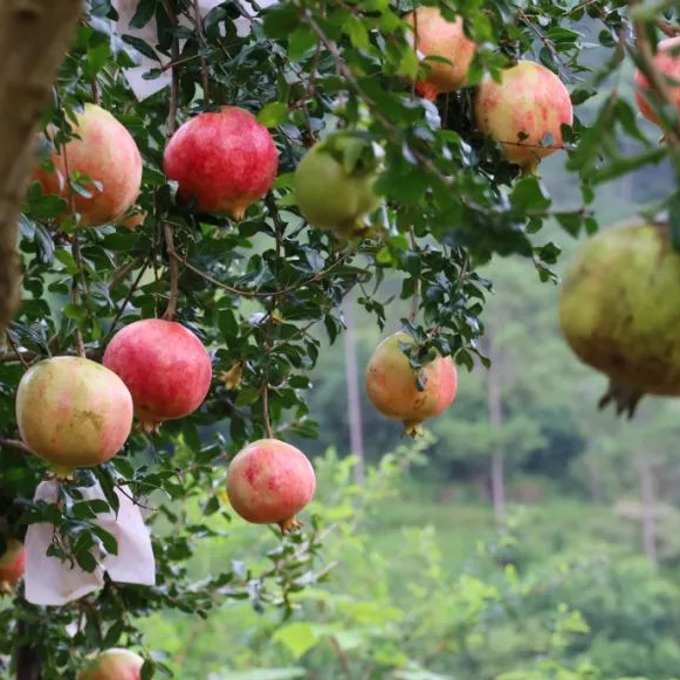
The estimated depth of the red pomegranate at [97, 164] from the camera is 4.7 ft.
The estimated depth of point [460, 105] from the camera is 5.0 ft.
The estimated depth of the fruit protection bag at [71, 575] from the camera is 5.5 ft.
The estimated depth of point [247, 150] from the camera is 4.7 ft.
